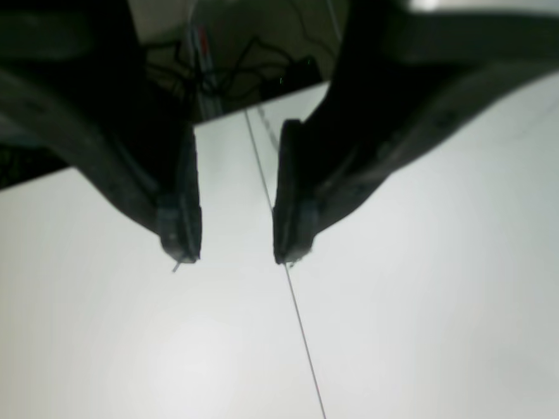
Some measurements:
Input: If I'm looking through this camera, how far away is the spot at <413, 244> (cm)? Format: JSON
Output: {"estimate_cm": 22.0}
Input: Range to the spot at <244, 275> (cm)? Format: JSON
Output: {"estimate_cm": 23.8}
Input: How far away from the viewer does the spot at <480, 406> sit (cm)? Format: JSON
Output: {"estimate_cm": 22.7}
